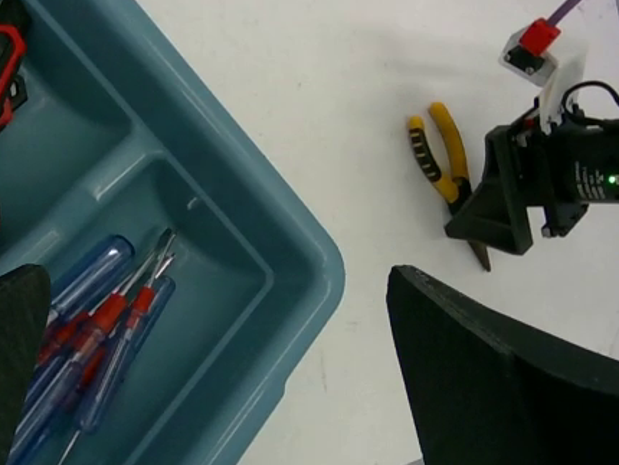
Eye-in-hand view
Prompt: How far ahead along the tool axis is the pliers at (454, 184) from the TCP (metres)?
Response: Looks like 0.253 m.

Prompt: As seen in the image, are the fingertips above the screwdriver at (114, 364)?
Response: Yes.

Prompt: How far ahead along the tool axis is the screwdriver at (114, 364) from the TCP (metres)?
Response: Looks like 0.047 m.

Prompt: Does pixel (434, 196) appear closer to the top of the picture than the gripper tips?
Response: Yes.

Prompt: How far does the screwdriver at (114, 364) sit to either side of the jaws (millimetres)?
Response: 61 mm left.

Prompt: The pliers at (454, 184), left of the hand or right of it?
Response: Hmm, right.

